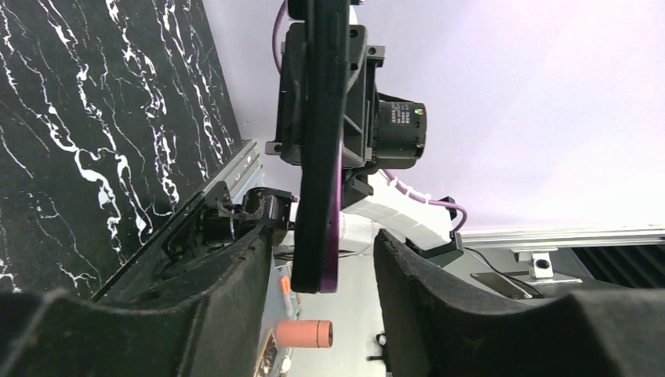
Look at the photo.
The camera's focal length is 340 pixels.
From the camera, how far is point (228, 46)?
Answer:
66.9 cm
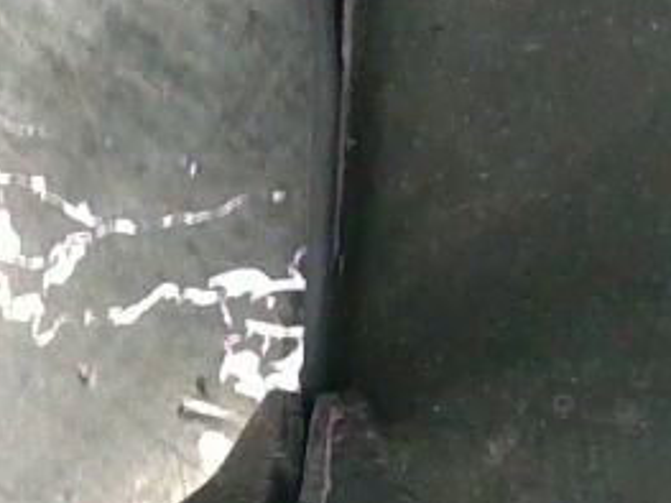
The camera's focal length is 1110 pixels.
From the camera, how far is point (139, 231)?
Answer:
14.6 cm
